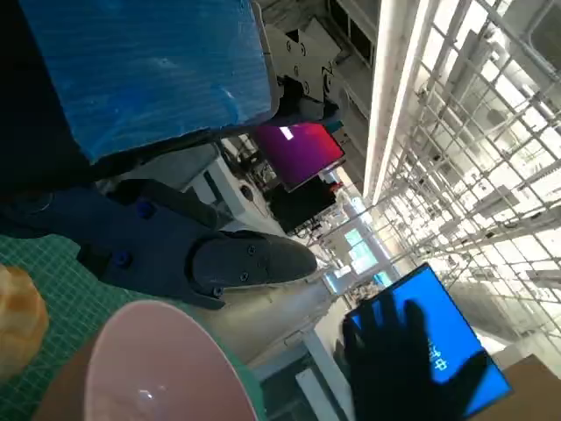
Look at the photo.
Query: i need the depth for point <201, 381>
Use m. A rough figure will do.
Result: About 0.32 m.
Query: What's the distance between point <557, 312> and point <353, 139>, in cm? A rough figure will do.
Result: I'd say 351 cm.
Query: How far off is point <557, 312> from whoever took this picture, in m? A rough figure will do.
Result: Maybe 4.18 m.
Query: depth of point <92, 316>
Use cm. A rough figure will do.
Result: That's 34 cm.
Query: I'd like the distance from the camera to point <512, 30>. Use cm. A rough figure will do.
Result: Somewhere near 271 cm.
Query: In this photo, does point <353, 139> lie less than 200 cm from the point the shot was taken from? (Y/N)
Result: N
